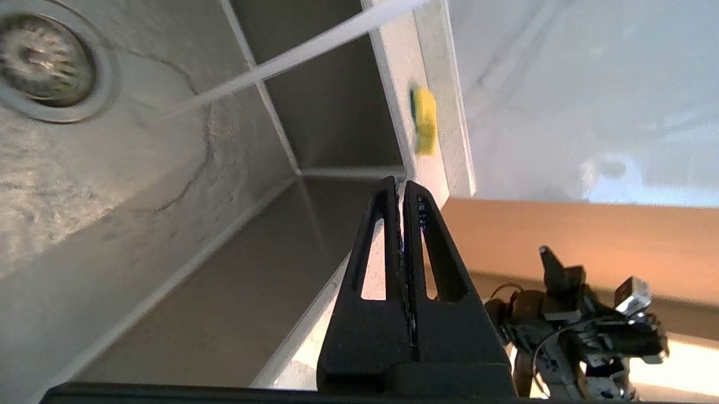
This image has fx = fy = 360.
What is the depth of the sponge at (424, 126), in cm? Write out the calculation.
True size ≈ 9.6 cm
Endpoints: (422, 87), (426, 155)
Size in pixels = √((426 − 422)² + (155 − 87)²) = 68 px
Distance from the camera = focal length × true size ÷ size in pixels = 360 × 9.6 ÷ 68 = 50.8 cm
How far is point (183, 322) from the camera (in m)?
0.39
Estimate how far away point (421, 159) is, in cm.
56.6
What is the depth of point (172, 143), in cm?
46.5
